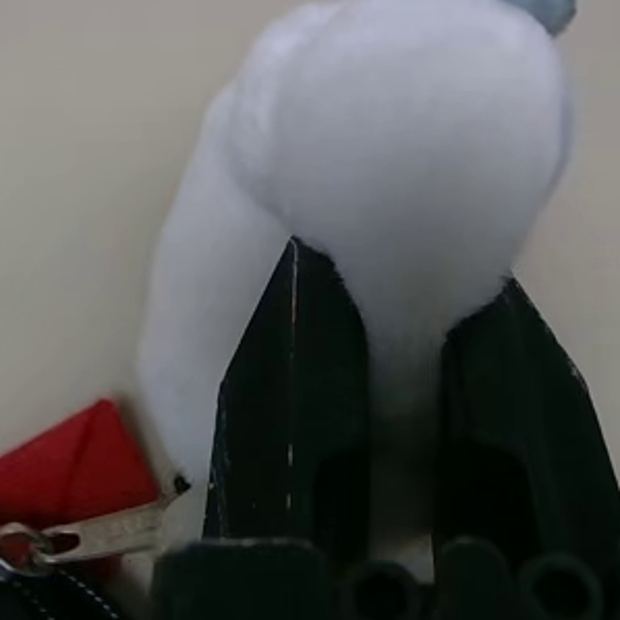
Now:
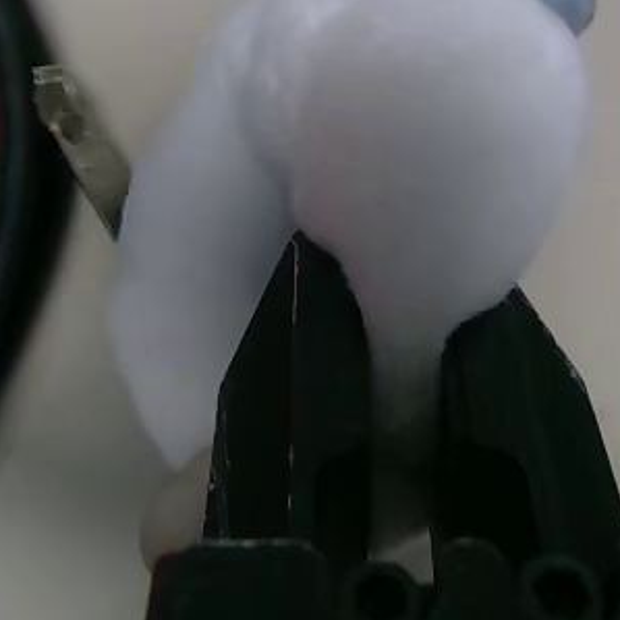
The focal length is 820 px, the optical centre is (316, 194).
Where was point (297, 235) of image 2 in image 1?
moved
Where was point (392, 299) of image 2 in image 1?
moved
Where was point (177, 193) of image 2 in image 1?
moved
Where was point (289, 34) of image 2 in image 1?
moved
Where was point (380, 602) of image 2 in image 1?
on the gripper
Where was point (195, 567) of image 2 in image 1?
on the gripper
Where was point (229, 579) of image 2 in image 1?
on the gripper
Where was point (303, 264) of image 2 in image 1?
on the gripper
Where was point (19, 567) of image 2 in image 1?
out of view
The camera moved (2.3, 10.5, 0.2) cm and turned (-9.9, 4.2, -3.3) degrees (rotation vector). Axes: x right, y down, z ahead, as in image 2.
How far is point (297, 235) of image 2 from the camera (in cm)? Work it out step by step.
Same point in image 1: it moved, so can't triangulate
Estimated depth ~ 11.5 cm
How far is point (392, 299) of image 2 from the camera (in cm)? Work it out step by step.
Same point in image 1: it moved, so can't triangulate
Estimated depth ~ 10.8 cm
